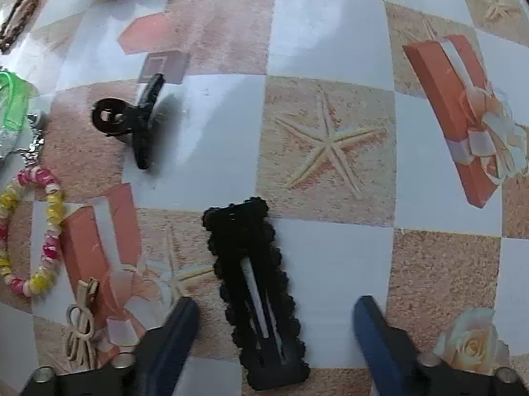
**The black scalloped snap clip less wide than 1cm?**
nope

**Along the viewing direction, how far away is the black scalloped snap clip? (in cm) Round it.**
approximately 12cm

